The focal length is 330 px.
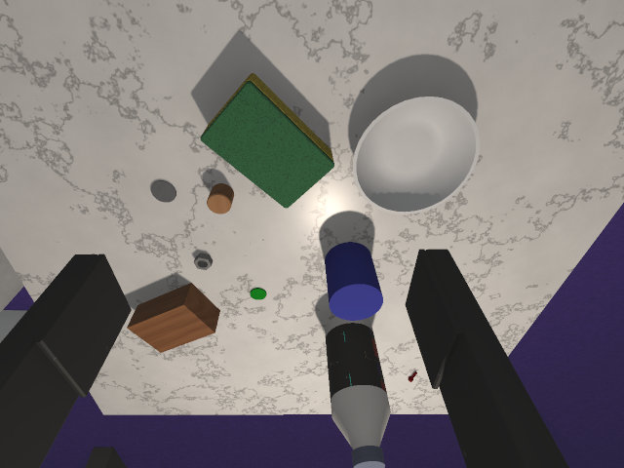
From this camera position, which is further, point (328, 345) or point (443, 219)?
point (328, 345)

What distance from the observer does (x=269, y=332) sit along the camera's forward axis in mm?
439

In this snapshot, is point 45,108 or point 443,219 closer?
point 45,108

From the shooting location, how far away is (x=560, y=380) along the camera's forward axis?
1.80 m

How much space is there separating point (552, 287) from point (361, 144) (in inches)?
12.73

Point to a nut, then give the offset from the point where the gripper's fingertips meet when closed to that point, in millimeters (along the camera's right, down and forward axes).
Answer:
(203, 264), offset (-105, 21, 271)

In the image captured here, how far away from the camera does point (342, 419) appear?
33.6 cm

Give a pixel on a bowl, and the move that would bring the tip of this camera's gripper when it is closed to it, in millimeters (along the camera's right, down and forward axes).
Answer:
[415,155], offset (103, -81, 205)

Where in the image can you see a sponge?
[268,142]

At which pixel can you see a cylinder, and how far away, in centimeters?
[220, 198], 29.1 centimeters

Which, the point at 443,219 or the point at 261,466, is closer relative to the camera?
the point at 443,219

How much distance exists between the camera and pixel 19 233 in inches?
12.96

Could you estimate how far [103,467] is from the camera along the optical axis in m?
1.98

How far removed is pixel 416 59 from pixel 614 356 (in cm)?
215.6

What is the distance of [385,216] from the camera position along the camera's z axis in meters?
0.33

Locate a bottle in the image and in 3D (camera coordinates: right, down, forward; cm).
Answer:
(357,389), at (4.7, 16.0, 34.3)

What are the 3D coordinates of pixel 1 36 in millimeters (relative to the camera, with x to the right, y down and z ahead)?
(-215, -137, 230)

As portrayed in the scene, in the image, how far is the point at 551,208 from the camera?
33.5 centimetres

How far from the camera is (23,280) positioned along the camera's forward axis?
1.203 feet

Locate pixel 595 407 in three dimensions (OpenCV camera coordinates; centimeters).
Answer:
(170.1, 103.9, 200.0)

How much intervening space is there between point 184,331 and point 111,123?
228 mm

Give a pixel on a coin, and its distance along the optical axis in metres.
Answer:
(163, 191), 0.305 metres

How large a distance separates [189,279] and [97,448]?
2.42m
